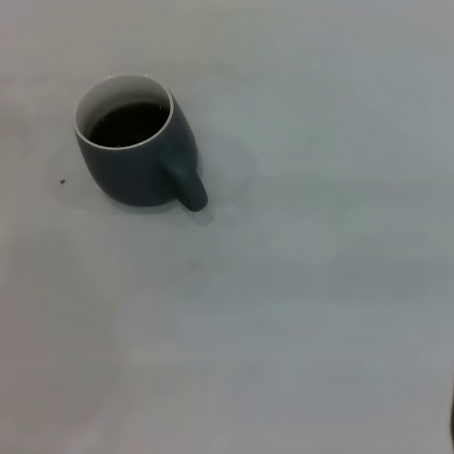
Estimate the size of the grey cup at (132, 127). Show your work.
True size ≈ 11.3 cm
Edges: (121, 76), (150, 205)
Size in the image = √((150 − 121)² + (205 − 76)²) = 132 px
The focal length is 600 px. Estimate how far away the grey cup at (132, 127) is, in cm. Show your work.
Depth = focal length × true size ÷ size in the image = 600 × 11.3 ÷ 132 = 51.4 cm
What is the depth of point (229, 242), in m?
0.529
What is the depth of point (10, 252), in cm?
52.2
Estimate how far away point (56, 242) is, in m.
0.527
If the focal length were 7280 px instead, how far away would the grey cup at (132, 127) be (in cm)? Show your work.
Depth = focal length × true size ÷ size in the image = 7280 × 11.3 ÷ 132 = 623.2 cm
